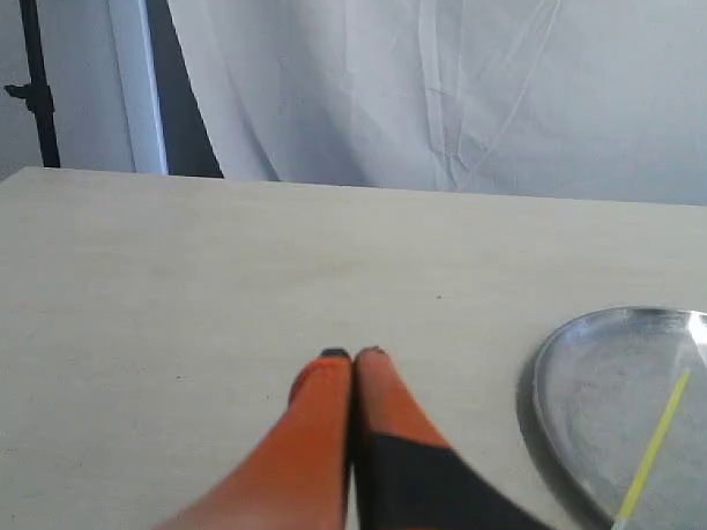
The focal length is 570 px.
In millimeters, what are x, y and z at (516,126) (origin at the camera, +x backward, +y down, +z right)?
(-758, -186, 219)

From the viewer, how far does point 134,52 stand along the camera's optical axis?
875mm

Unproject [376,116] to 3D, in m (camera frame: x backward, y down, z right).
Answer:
(-0.762, -0.202, 0.031)

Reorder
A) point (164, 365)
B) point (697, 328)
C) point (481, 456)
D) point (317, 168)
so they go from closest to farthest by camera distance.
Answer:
point (481, 456)
point (164, 365)
point (697, 328)
point (317, 168)

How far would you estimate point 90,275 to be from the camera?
0.486m

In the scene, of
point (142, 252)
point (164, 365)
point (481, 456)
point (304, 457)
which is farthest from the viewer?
point (142, 252)

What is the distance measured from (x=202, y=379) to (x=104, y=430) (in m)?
0.066

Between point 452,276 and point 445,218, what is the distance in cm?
11.8

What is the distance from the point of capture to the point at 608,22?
68.1 cm

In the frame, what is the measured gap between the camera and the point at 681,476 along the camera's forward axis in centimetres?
33.8

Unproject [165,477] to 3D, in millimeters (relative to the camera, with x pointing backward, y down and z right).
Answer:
(-320, 116, -103)

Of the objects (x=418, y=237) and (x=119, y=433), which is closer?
(x=119, y=433)

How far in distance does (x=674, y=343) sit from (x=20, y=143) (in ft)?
2.900

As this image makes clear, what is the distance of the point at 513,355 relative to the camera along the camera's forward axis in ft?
1.398

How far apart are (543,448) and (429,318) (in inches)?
5.44

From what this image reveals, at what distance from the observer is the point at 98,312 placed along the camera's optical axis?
443 mm

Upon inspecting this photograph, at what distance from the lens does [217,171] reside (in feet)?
2.922

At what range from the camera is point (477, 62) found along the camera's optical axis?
0.720m

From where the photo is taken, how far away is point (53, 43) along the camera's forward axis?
79.6 cm

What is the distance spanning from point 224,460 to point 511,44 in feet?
1.975

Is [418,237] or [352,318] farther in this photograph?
[418,237]

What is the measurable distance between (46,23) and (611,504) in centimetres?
86.4

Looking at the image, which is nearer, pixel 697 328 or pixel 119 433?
pixel 119 433
